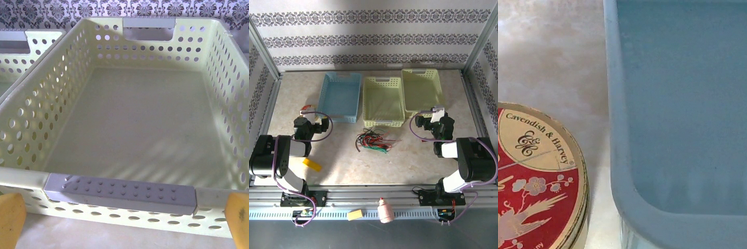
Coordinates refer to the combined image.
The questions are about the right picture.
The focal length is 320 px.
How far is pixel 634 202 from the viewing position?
76mm

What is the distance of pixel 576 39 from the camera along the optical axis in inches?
10.71

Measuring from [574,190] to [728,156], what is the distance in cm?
10.5

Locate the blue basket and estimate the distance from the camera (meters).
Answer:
(732, 108), 0.222 meters

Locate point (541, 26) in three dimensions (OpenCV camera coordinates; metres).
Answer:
(-0.073, -0.088, 0.284)

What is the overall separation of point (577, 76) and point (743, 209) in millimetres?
145

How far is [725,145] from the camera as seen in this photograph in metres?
0.20

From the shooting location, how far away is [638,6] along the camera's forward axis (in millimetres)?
304

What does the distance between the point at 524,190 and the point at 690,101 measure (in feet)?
0.45

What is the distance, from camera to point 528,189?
0.13 metres

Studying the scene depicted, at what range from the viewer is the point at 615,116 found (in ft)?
0.31

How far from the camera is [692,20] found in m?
0.30

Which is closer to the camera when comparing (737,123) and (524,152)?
(524,152)

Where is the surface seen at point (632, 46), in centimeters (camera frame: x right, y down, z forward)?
(0.8, -6.3, 26.2)

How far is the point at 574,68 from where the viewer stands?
0.803ft

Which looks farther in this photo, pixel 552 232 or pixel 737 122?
pixel 737 122

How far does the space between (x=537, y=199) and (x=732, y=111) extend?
14.9 cm

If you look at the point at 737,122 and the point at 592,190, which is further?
the point at 737,122
